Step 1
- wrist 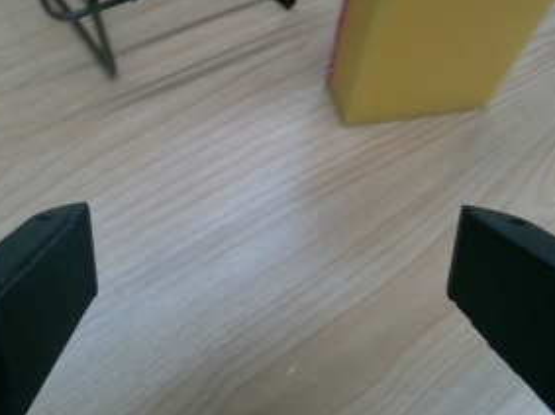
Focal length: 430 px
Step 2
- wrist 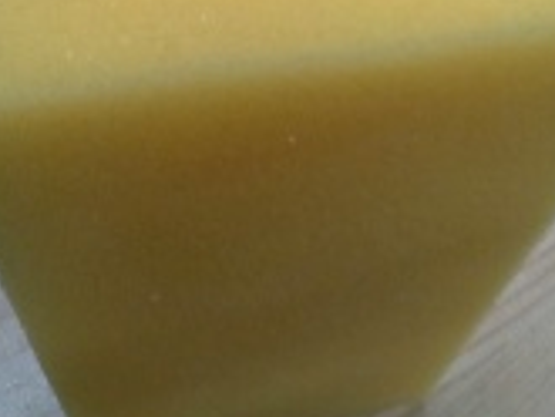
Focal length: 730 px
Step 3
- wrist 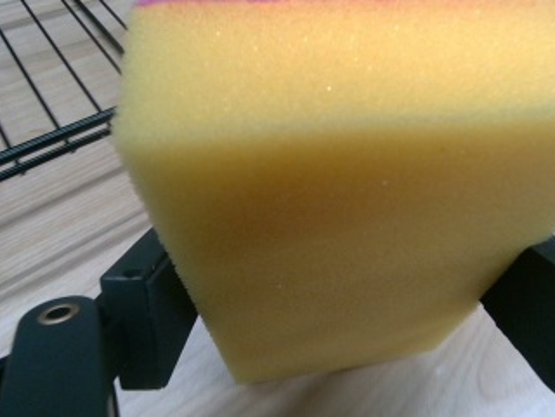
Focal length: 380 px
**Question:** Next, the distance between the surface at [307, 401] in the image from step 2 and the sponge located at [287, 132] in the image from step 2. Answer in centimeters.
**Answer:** 8.3 cm

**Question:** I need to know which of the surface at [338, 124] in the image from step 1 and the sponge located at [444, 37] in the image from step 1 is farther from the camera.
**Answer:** The surface at [338, 124] in the image from step 1

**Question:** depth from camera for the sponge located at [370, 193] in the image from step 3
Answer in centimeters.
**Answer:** 4.3 cm

